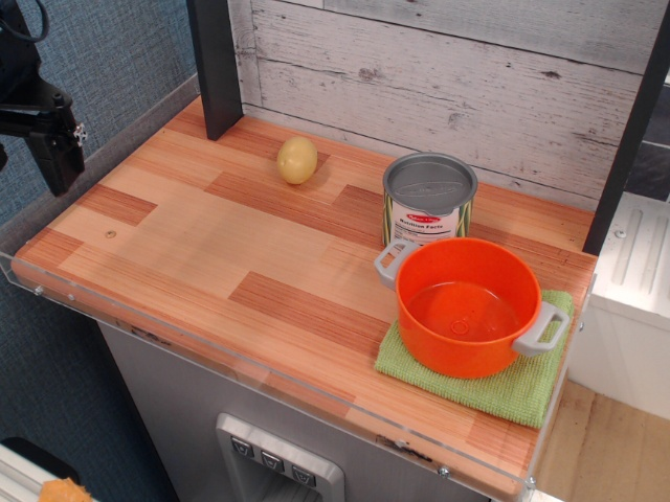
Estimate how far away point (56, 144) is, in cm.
35.5
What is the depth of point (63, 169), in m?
0.368
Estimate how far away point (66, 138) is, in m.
0.355
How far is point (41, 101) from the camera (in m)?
0.339
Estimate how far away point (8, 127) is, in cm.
36.0
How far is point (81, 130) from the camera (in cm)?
35.7
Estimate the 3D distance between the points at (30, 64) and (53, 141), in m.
0.048
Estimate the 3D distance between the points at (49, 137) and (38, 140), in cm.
0.6
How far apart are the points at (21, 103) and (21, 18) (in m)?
0.048
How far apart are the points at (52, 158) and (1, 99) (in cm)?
3.9
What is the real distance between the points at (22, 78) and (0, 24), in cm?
3.1
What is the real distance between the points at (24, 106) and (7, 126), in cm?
3.0
